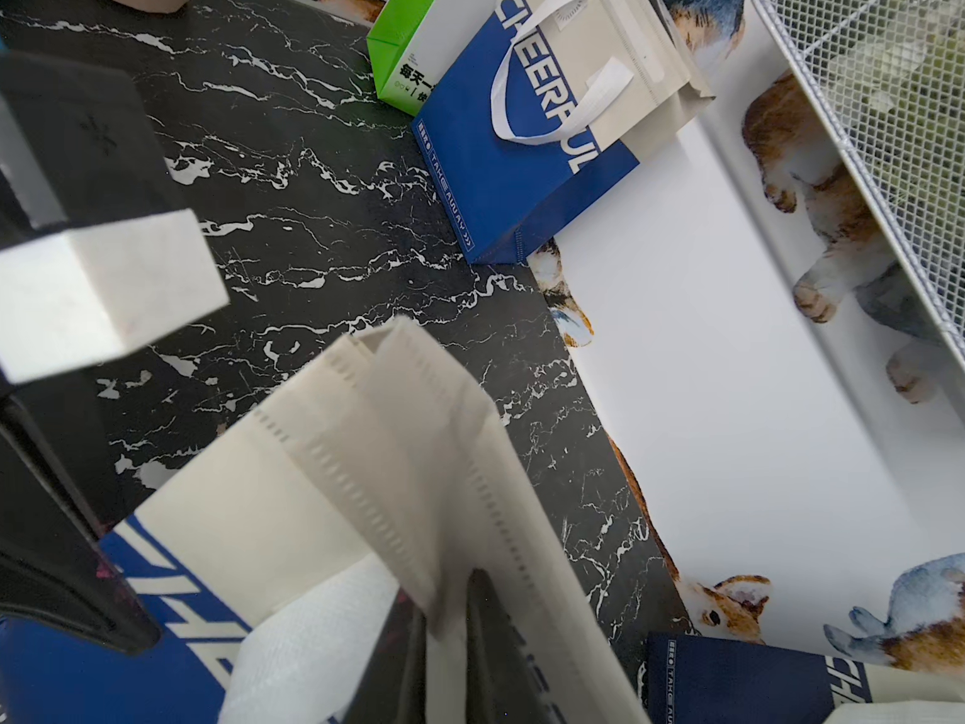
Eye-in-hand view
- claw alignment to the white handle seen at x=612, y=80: Right 5.5 inches, up 4.8 inches.
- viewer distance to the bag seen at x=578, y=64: 15.8 inches.
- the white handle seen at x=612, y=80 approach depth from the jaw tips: 14.7 inches.
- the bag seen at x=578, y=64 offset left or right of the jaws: Right 4.7 inches.
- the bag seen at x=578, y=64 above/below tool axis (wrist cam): Up 5.4 inches.
